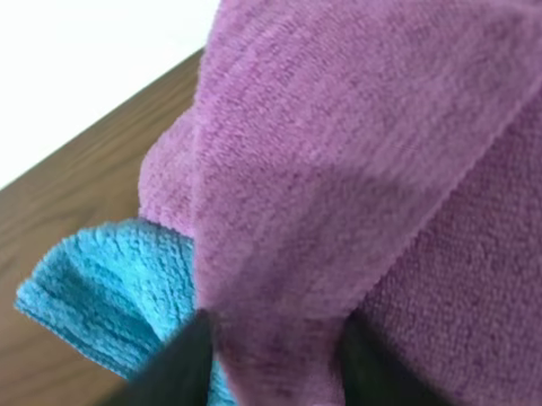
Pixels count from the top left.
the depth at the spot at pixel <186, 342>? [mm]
76 mm.
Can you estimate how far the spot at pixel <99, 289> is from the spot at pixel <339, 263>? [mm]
108 mm.
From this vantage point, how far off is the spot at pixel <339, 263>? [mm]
86 mm.
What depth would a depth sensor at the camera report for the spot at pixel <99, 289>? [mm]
148 mm.
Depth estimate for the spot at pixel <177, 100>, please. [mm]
236 mm.
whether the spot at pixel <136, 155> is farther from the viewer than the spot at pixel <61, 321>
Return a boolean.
True
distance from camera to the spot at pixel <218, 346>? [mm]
92 mm.
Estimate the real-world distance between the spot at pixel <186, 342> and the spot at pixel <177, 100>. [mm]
191 mm.
